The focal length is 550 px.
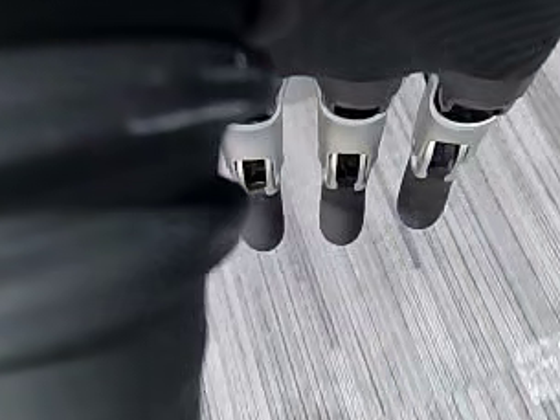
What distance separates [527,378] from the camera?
532mm

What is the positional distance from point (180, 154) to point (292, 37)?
0.090 ft

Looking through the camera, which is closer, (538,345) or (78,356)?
(78,356)

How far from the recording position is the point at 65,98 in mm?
48

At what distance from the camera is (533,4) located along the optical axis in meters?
0.075

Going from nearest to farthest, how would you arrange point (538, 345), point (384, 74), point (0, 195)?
point (0, 195) < point (384, 74) < point (538, 345)

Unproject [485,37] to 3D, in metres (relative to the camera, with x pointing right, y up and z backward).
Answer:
(0.030, 0.025, -0.083)

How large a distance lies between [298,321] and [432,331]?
0.539ft

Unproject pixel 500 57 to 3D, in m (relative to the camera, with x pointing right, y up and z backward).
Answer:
(0.036, 0.025, -0.091)

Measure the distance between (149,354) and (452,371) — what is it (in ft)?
1.859

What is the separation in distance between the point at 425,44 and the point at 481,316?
0.544 meters

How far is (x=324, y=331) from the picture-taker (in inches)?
25.53

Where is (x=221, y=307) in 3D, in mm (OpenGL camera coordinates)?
(-79, -130, -731)

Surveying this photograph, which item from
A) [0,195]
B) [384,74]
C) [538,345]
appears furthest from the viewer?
[538,345]

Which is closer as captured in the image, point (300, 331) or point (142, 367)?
point (142, 367)

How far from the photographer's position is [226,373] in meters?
0.692

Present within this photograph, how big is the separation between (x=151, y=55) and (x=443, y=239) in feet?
1.979

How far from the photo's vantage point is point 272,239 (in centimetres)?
16.7

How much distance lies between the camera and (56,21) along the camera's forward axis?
47 millimetres

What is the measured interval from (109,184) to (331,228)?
0.131 metres

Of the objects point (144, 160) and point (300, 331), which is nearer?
point (144, 160)

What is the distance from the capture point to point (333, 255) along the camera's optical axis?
2.221 feet

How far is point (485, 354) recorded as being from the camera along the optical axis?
1.828ft
